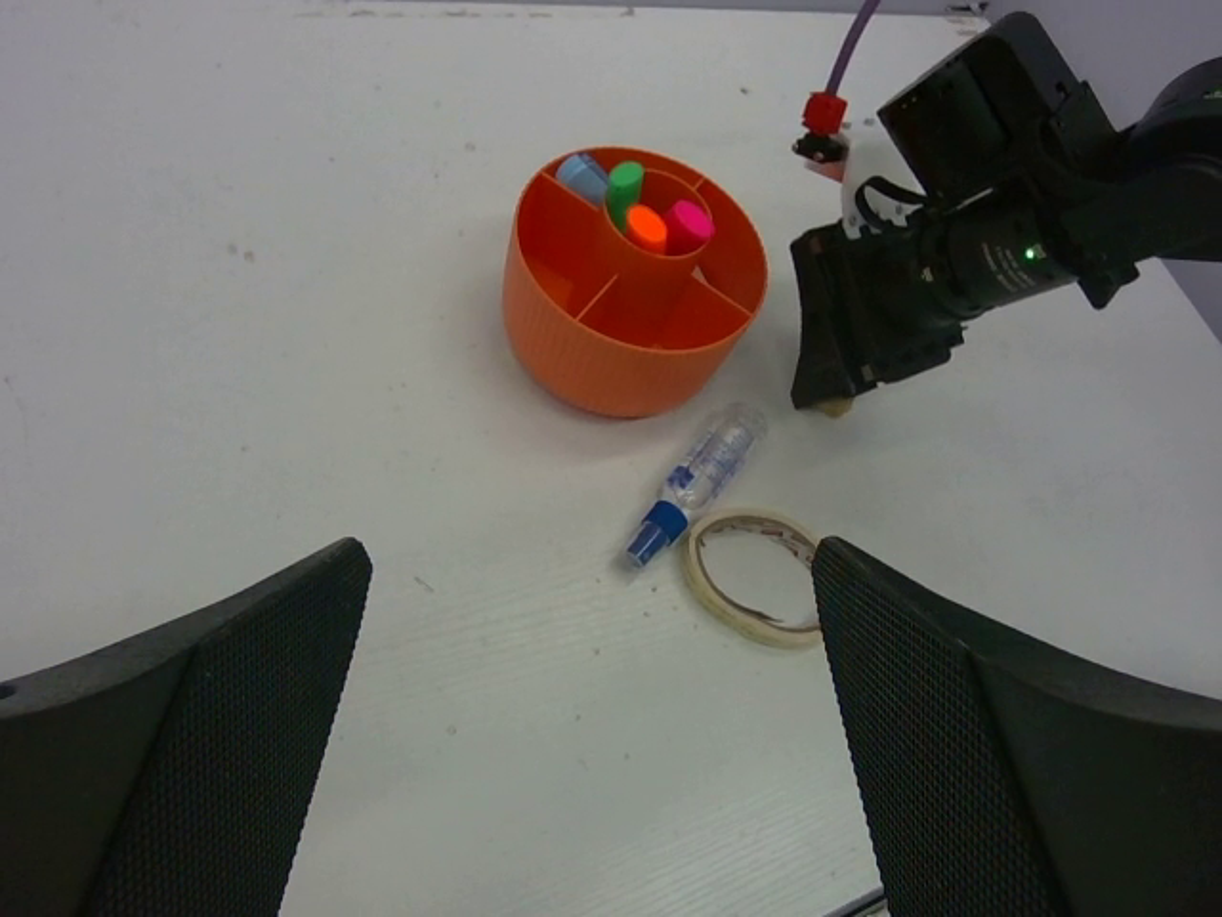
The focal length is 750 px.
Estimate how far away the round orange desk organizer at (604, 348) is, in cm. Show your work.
Actual span ≈ 13.9 cm
Opposite edges: (508, 253), (754, 315)
Apparent span = √((754 − 508)² + (315 − 253)²) = 254 px
Depth = focal length × actual span / apparent span = 750 × 13.9 / 254 = 41.0 cm
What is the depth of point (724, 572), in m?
0.449
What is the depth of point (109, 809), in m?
0.075
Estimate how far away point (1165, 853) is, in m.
0.058
